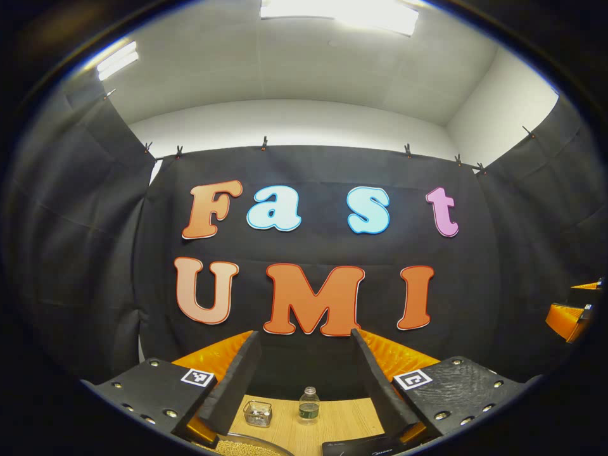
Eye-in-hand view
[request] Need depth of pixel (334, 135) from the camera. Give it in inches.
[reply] Approximately 55.4in.
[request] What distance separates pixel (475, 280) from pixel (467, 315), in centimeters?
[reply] Roughly 17.2cm in a straight line.
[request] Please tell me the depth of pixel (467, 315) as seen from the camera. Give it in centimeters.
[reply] It's 55.4cm away.
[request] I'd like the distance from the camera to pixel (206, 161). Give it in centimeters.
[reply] That's 101.8cm.
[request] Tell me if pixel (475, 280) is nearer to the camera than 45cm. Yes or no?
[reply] no
